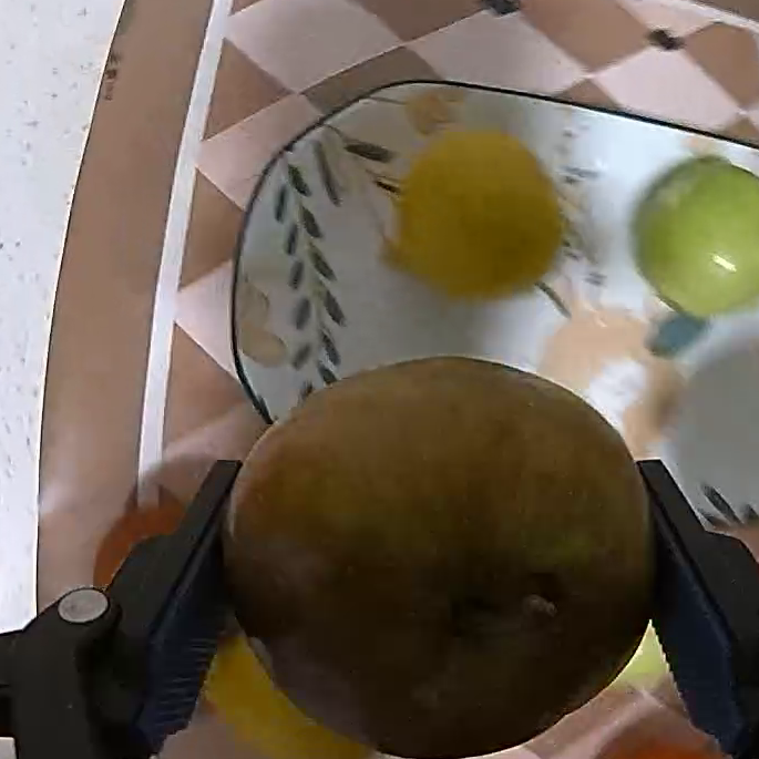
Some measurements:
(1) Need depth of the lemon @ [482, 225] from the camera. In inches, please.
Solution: Looks like 8.2 inches.
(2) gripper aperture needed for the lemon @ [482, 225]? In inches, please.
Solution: I'd say 2.1 inches.
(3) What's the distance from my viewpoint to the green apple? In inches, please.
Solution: Its depth is about 8.8 inches.
